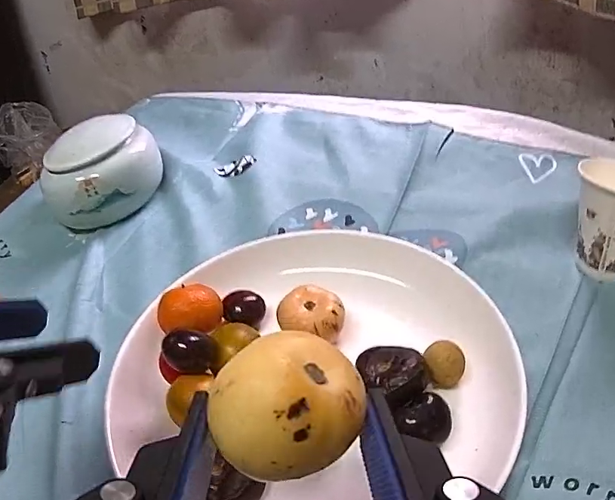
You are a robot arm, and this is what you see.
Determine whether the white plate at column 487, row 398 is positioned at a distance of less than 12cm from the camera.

Nope.

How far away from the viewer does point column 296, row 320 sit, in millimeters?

About 294mm.

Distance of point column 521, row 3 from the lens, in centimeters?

About 77.1cm.

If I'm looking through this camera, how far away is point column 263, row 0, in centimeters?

About 98.2cm.

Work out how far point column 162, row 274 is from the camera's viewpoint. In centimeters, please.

About 38.5cm.

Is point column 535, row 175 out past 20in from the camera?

Nope.

